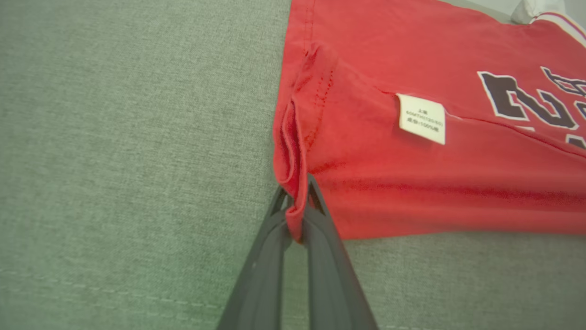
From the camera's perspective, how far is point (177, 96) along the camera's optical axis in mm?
122

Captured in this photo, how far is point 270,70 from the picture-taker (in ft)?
0.46

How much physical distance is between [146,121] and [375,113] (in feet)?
0.40

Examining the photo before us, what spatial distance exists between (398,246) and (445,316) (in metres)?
0.04

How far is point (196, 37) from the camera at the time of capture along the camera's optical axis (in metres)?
0.15

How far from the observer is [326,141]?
0.12m

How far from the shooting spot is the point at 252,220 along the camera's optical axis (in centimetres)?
10.0

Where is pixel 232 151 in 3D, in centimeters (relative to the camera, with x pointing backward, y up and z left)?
(-11.3, 0.7, 3.0)

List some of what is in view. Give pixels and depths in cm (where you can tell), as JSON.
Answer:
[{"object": "garment", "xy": [414, 192]}, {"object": "small white rectangular label", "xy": [422, 119], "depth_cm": 12.8}]

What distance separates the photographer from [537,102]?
163mm

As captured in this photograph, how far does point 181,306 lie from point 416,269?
0.335 ft

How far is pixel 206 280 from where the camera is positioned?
0.289 feet

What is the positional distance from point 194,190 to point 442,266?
12.3 cm

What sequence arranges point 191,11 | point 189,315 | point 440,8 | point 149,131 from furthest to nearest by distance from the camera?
point 440,8, point 191,11, point 149,131, point 189,315

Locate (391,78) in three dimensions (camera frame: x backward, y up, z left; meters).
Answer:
(-0.156, 0.060, -0.069)

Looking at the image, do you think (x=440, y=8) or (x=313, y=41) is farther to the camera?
(x=440, y=8)

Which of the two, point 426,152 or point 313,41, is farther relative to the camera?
point 313,41

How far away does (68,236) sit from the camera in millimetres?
89
